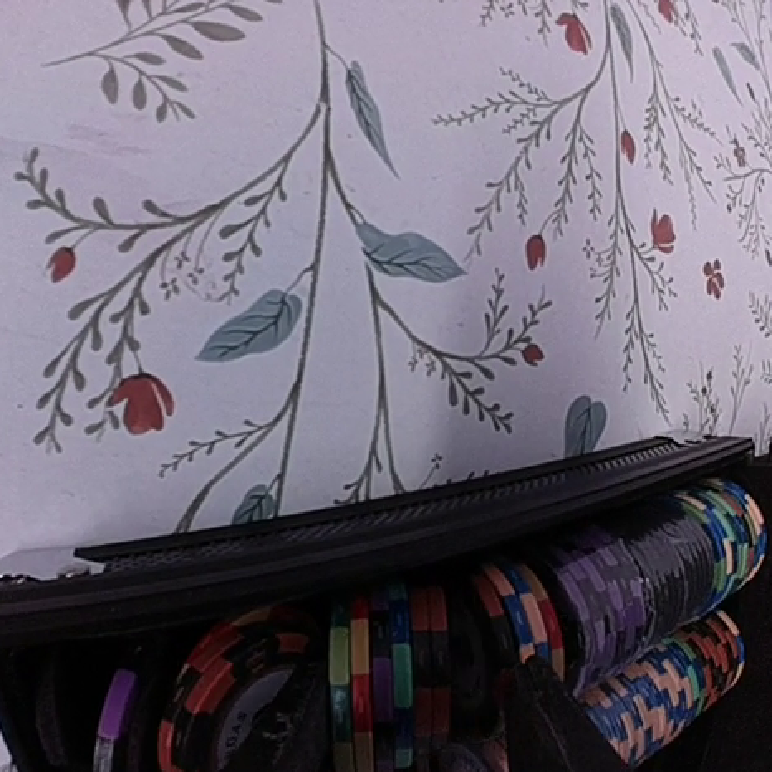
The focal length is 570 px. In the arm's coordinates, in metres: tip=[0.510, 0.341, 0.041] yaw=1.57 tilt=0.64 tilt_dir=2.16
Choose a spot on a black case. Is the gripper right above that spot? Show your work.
Black case: pixel (83, 603)
Where the gripper would land: (419, 682)
Gap right in the image ≈ -0.052 m
Gap up in the image ≈ 0.028 m
Image right, in the arm's axes = (cos(yaw), sin(yaw)) = (cos(1.57), sin(1.57)) = (0.001, 1.000)
Image up, in the arm's axes = (-sin(yaw), cos(yaw)) = (-1.000, 0.001)
Move = gap right × image right + gap up × image up = -0.052 × (0.001, 1.000) + 0.028 × (-1.000, 0.001) = (-0.028, -0.052) m
Target = tip + move = (0.510, 0.341) + (-0.028, -0.052) = (0.482, 0.289) m
Distance to move = √((-0.028)² + (-0.052)²) = 0.059 m
Lined up (within 0.02 m)? 0.059 ≥ 0.02, so no
